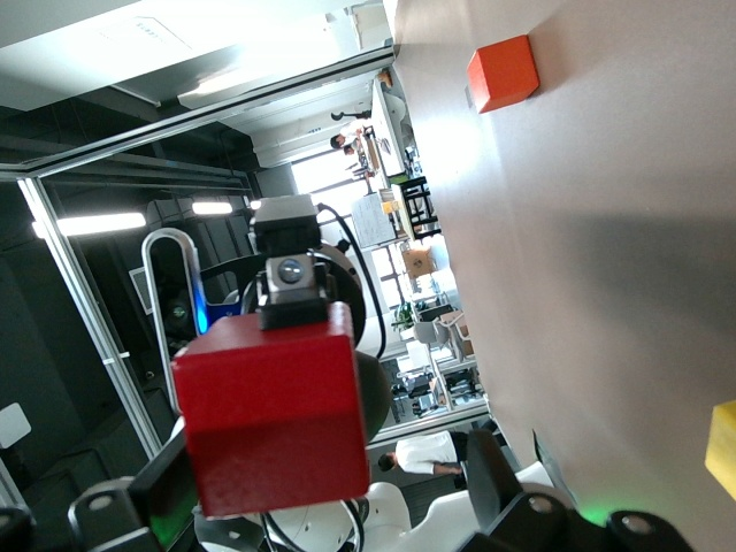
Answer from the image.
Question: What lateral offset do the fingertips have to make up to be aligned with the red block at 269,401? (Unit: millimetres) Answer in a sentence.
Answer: In the left-right direction, the red block at 269,401 is displaced from the claw by 19mm to the left.

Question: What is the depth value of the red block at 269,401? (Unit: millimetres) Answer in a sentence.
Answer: The distance from the camera to the red block at 269,401 is 128mm.

